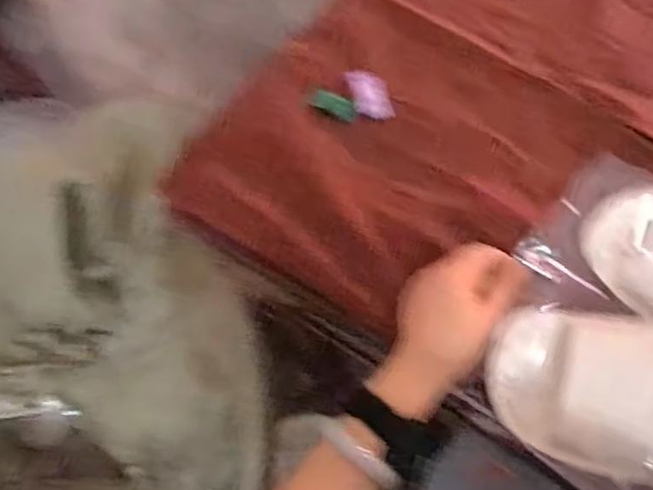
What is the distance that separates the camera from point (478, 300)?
47.1cm

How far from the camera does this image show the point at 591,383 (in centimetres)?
44.1

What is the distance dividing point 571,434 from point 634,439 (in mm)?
44

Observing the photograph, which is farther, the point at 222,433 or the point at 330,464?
the point at 222,433

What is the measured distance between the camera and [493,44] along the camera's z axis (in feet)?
2.121

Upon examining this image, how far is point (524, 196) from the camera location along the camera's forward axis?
0.557 meters

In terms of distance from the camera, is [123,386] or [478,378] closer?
[478,378]

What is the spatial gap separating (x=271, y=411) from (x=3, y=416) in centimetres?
31.4

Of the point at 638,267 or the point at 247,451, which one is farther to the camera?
the point at 247,451

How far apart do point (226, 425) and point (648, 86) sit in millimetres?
624

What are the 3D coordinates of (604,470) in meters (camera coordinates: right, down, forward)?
(0.196, 0.160, 0.421)

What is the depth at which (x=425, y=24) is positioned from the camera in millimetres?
660

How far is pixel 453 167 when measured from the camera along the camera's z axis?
0.591m

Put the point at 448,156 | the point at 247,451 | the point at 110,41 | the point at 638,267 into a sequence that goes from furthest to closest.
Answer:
the point at 110,41 → the point at 247,451 → the point at 448,156 → the point at 638,267

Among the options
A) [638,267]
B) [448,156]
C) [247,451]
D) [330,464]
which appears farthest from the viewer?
[247,451]

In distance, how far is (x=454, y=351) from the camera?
0.466m

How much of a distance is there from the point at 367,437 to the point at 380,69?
14.49 inches

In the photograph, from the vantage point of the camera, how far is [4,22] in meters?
1.541

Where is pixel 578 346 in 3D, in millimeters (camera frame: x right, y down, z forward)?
(187, 75, 452)

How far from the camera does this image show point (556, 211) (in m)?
0.537

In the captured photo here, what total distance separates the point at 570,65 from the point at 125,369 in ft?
2.041

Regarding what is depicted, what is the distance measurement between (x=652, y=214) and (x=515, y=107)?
0.181 meters

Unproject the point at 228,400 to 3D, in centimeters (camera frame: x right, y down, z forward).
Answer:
(-11.8, 19.5, 82.9)
